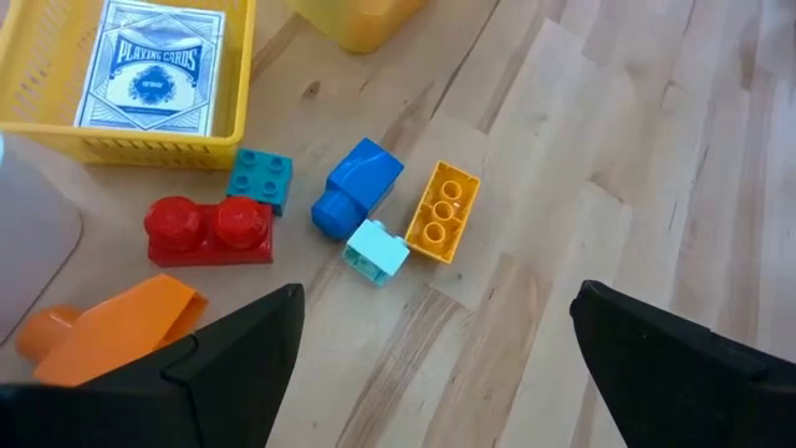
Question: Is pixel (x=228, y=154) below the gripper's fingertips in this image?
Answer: no

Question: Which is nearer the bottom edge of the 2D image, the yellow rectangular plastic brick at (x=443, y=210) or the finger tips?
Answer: the finger tips

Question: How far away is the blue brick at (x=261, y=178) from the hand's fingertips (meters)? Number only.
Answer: 0.164

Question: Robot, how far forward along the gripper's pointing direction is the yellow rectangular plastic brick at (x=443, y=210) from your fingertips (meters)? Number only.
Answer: 0.151

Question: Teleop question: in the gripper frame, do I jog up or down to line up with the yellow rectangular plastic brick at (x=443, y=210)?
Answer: down

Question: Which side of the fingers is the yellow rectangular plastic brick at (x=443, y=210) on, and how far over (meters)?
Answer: right: 0.016

